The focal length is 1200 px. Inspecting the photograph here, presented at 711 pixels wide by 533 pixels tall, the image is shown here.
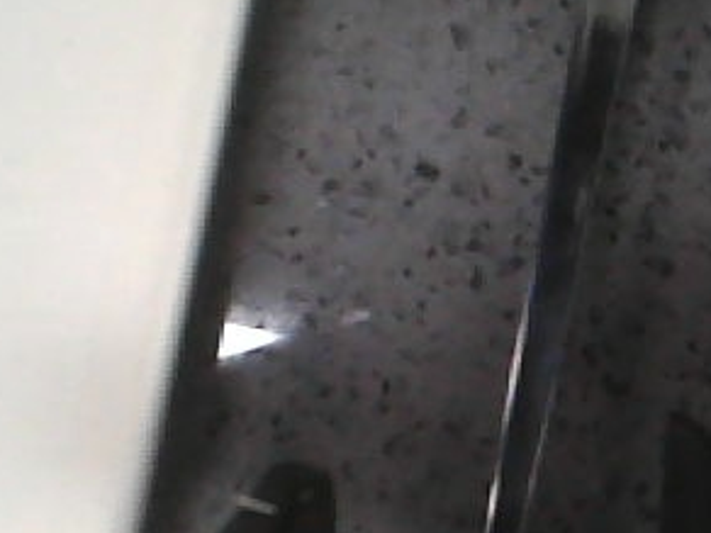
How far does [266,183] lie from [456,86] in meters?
0.030

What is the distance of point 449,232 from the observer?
0.545 feet

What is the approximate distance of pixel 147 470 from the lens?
0.172m

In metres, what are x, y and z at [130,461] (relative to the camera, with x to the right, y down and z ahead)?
(-0.030, 0.027, 0.170)

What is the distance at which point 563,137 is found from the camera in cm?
16.3

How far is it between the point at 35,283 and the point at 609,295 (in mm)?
79

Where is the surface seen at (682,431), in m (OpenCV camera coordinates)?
(0.045, 0.023, 0.162)

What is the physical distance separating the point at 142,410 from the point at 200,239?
0.025 metres

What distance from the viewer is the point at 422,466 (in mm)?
170

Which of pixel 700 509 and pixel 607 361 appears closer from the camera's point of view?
pixel 700 509

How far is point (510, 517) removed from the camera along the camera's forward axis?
0.553 ft

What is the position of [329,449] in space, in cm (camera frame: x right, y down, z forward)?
(-0.3, 2.6, 17.1)

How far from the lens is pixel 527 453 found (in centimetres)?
16.7

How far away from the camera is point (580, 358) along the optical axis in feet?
0.544

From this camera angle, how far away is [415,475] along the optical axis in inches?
6.69

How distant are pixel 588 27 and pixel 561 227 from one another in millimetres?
28

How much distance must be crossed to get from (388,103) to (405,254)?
0.069ft

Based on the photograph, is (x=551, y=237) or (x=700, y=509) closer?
(x=700, y=509)

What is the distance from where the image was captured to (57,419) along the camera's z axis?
6.79 inches

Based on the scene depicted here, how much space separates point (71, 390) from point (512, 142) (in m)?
0.070
